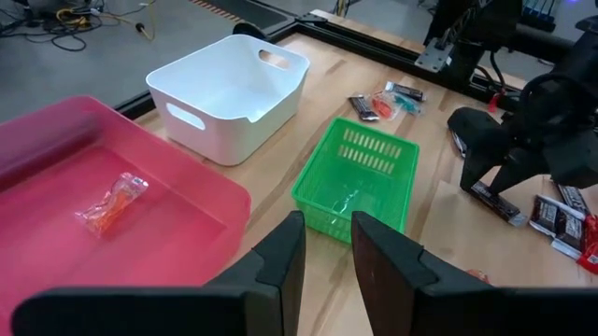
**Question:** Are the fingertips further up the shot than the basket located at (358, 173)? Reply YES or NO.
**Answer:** NO

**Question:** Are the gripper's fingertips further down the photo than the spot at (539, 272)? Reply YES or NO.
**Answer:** NO

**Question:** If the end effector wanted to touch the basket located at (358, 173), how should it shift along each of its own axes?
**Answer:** right 64 millimetres, down 86 millimetres and forward 283 millimetres

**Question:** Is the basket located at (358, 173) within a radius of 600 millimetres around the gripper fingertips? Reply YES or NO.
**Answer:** YES

